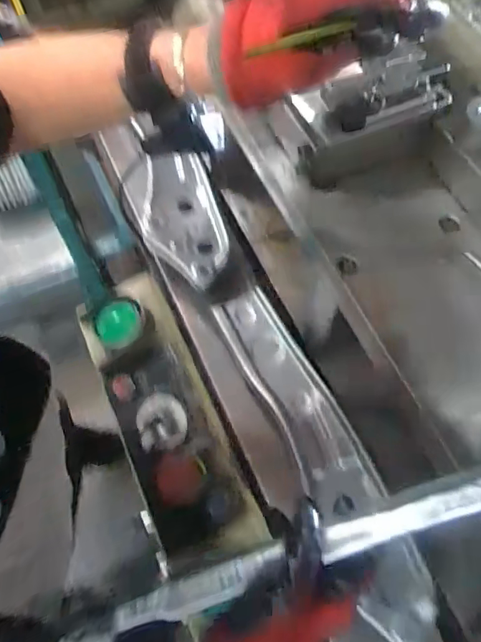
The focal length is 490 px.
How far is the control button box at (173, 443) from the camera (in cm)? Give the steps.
Opposite edges: (119, 285), (232, 555)
Real span ≈ 40.6 cm
Apparent span = √((232 - 119)² + (555 - 285)²) = 293 px
Distance from the camera = focal length × real span / apparent span = 490 × 40.6 / 293 = 67.9 cm
